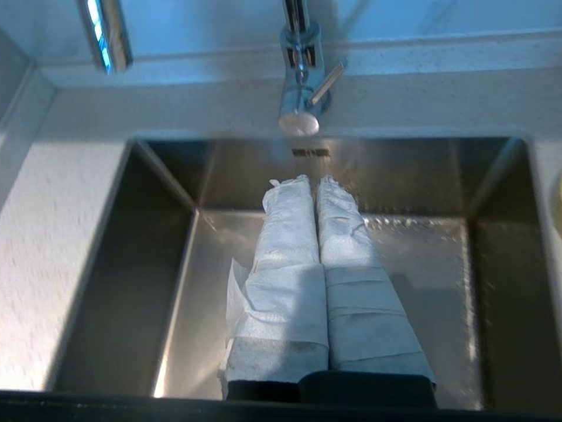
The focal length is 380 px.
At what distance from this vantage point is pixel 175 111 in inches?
20.73

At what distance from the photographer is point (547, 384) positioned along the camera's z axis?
356 mm

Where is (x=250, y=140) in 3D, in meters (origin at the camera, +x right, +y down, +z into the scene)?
(-0.041, -0.092, 0.498)

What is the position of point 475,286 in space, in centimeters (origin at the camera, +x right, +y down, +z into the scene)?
(28.4, 11.1, 55.5)

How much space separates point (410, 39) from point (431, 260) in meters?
0.325

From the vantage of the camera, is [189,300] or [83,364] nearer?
[83,364]

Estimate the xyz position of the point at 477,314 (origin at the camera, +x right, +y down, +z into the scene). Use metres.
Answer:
(0.280, 0.148, 0.541)

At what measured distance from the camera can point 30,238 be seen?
18.45 inches

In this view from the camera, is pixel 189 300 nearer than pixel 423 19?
No

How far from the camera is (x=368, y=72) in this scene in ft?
1.623

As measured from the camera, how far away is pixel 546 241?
0.374 m

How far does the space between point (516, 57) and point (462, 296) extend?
330mm

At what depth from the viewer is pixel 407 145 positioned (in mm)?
470

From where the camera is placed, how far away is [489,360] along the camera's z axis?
493 millimetres

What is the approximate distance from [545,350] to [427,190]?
0.836ft

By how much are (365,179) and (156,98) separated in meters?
0.323

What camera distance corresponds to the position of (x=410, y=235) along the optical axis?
0.618m

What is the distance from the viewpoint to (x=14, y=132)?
51.8cm

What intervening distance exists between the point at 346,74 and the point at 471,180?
22.1cm

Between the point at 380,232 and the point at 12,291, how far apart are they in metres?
0.523
